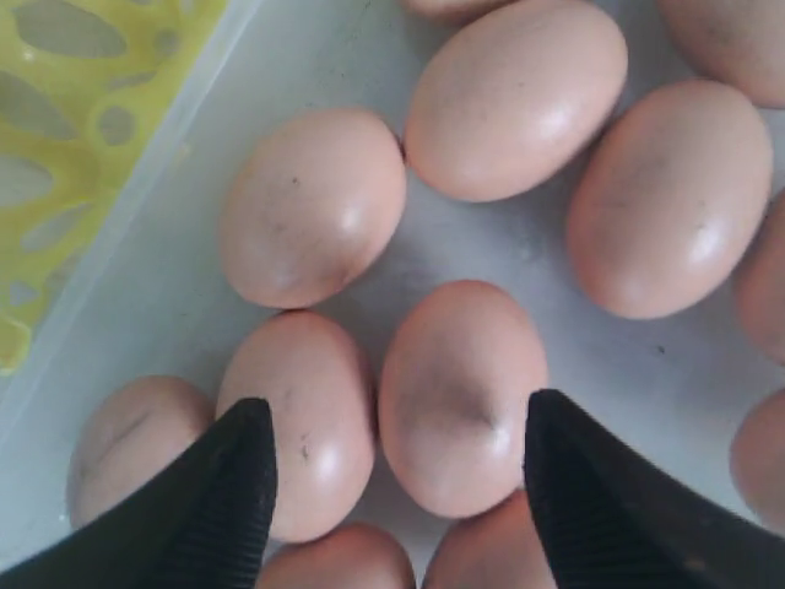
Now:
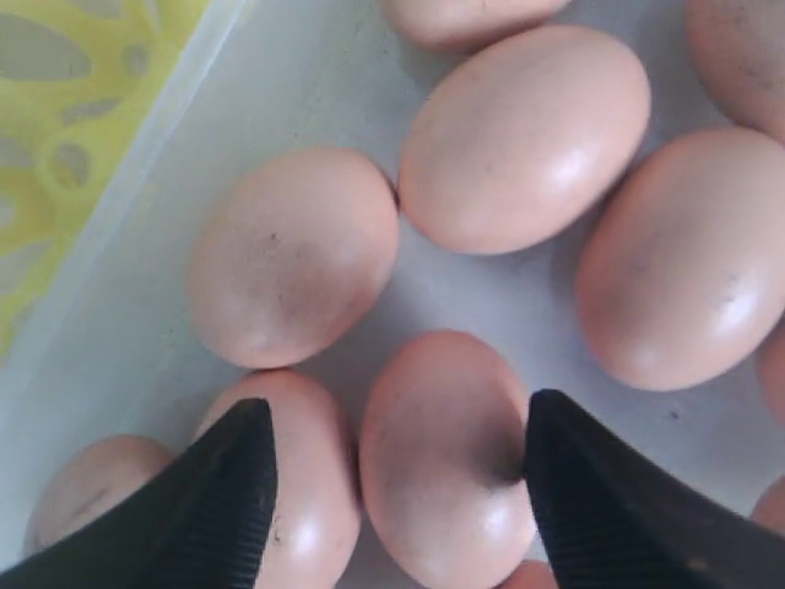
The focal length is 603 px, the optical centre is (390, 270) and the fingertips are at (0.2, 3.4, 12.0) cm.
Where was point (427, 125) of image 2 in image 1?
[428, 85]
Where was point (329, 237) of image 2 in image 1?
[343, 189]
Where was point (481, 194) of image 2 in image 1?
[478, 144]
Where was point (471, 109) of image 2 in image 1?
[467, 68]
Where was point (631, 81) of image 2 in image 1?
[608, 41]
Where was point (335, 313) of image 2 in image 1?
[350, 260]
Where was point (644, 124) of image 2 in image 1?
[622, 79]
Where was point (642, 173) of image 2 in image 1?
[621, 126]
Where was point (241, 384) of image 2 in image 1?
[267, 325]
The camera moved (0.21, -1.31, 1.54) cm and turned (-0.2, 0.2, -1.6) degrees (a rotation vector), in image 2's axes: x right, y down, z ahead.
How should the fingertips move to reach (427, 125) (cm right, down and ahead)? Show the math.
Match in image 1: (428, 85)
Lens distortion: small
With the camera's turn undone = (428, 85) rotated by (0.2, -0.2, 1.6) degrees = (431, 84)
Shift in y = 84 - 125 = -41 px
Pixels from centre = 84 - 270 = -186 px
Depth = (focal length · move down - pixels from centre · move ahead) / shift = (603 · (-1.31) - (-186) · 1.54) / (-41) = (-789.93 - (-286.44)) / (-41) = -503.49 / (-41) = 12.3 cm
Right of the camera = (x - centre x) · depth / focal length = (427 - 390) · 12.3 / 603 = 0.8 cm
Down from the camera = (y - centre y) · depth / focal length = (125 - 270) · 12.3 / 603 = -3.0 cm
Offset = (right, down, depth) - fingertips = (0.8, -3.0, 12.3) - (0.2, 3.4, 12.0) = (0.6, -6.4, 0.3) cm
Is that point where the fingertips would close? no
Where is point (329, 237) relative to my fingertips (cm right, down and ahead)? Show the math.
Match in image 1: (343, 189)
Lens distortion: small
With the camera's turn undone = (343, 189) rotated by (0.2, -0.2, 1.6) degrees = (343, 186)
Shift in y = 186 - 237 = -51 px
Pixels from centre = 186 - 270 = -84 px
Depth = (focal length · move down - pixels from centre · move ahead) / shift = (603 · (-1.31) - (-84) · 1.54) / (-51) = (-789.93 - (-129.36)) / (-51) = -660.57 / (-51) = 13.0 cm
Right of the camera = (x - centre x) · depth / focal length = (329 - 390) · 13.0 / 603 = -1.3 cm
Down from the camera = (y - centre y) · depth / focal length = (237 - 270) · 13.0 / 603 = -0.7 cm
Offset = (right, down, depth) - fingertips = (-1.3, -0.7, 13.0) - (0.2, 3.4, 12.0) = (-1.5, -4.1, 1.0) cm
Is that point where the fingertips would close? no
